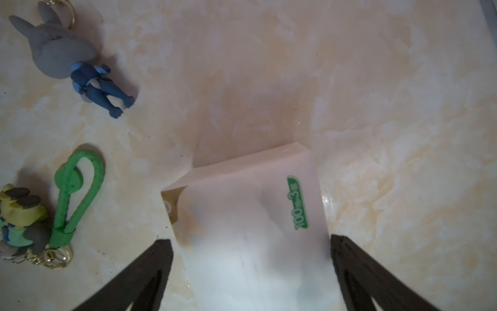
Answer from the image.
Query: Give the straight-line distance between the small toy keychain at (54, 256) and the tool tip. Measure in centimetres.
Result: 20.2 centimeters
